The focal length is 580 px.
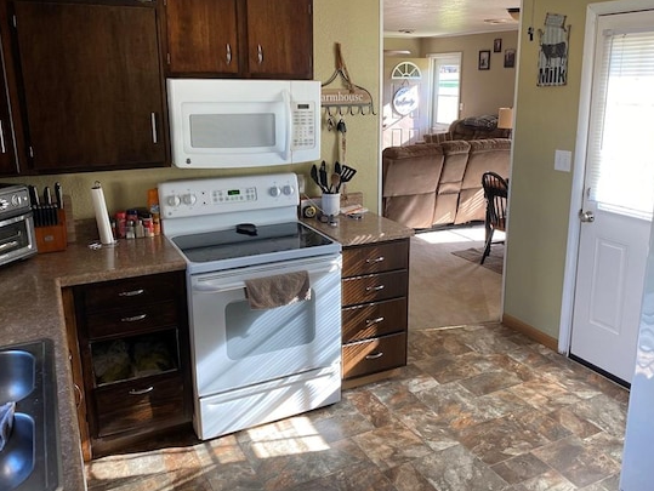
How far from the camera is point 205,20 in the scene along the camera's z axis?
2.59 m

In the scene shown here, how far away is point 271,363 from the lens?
2.73 m

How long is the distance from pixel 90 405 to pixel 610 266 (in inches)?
106

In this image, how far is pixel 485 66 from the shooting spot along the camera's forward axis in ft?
29.5

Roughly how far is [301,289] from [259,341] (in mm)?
322

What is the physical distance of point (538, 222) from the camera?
11.6ft

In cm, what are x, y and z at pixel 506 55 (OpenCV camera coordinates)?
(270, -286, 850)

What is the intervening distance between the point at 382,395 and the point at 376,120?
1590 mm

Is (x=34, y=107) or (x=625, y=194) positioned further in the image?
(x=625, y=194)

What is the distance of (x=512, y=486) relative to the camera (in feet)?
7.83

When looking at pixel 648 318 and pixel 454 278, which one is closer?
pixel 648 318

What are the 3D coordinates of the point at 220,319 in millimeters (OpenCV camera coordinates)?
(-464, 322, 2546)

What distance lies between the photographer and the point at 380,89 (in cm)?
340

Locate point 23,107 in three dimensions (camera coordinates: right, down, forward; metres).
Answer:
(-1.23, -0.56, 2.38)

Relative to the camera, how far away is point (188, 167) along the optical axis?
2.70m

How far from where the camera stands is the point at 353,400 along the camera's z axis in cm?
303

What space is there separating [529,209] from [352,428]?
1795 millimetres

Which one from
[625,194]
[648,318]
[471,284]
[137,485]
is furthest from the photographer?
[471,284]

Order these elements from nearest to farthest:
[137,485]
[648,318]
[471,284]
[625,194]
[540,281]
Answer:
1. [648,318]
2. [137,485]
3. [625,194]
4. [540,281]
5. [471,284]

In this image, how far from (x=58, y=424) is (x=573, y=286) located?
2912 millimetres

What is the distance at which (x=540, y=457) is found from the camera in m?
2.56

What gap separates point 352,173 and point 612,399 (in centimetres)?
184
